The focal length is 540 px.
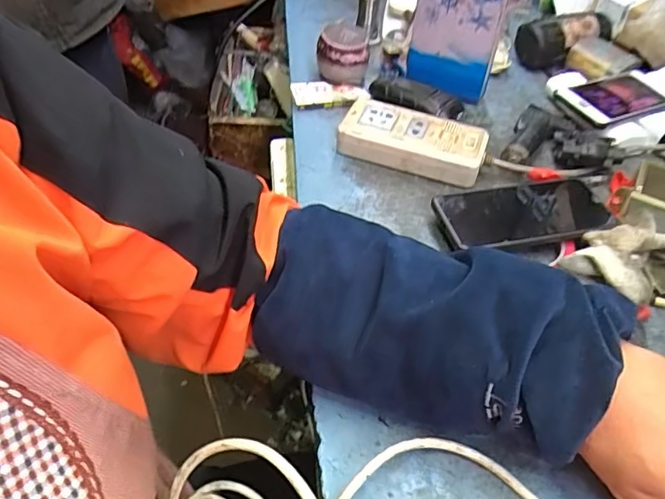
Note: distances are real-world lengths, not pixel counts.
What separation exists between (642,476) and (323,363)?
18.8 cm

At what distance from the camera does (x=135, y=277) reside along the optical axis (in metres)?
0.296

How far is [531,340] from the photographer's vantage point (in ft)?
0.943

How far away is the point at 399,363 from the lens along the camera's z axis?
31.5 cm

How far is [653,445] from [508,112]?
1.577 ft

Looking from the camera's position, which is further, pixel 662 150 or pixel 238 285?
pixel 662 150

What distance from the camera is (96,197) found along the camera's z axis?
267 mm

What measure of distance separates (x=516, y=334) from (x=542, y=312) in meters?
0.022

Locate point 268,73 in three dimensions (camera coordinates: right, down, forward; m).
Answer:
(-0.090, -0.253, 0.804)

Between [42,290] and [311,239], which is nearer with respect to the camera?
[42,290]

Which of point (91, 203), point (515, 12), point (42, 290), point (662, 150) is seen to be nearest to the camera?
point (42, 290)

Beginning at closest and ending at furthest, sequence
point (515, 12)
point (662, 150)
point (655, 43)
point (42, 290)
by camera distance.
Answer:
point (42, 290) < point (662, 150) < point (655, 43) < point (515, 12)

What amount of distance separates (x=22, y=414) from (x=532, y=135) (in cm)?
53.3

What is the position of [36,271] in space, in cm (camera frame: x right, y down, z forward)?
(-11.3, 0.9, 21.7)

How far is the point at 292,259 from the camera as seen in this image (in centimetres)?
34.4

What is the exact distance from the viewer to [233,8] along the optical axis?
1.397 meters

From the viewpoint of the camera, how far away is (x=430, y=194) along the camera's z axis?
1.786 ft

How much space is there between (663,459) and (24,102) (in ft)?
1.126

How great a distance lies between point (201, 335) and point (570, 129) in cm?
47.0

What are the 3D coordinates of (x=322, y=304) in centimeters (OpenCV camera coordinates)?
(-0.6, 3.4, 33.4)

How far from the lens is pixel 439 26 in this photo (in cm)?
61.8

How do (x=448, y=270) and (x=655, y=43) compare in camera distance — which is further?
(x=655, y=43)

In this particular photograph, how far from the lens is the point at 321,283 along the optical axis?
0.338 metres
